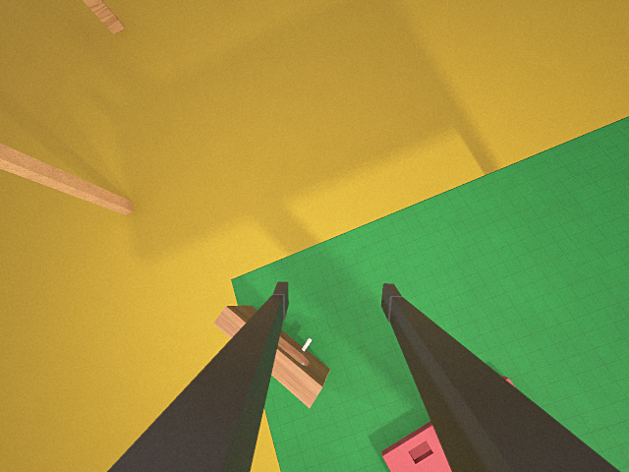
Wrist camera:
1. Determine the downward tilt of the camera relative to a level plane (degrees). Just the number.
72
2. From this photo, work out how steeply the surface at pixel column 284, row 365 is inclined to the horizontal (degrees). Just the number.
0
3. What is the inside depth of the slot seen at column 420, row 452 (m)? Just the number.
0.009
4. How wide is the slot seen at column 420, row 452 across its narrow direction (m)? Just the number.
0.016
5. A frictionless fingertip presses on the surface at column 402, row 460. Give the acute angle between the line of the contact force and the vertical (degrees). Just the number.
0
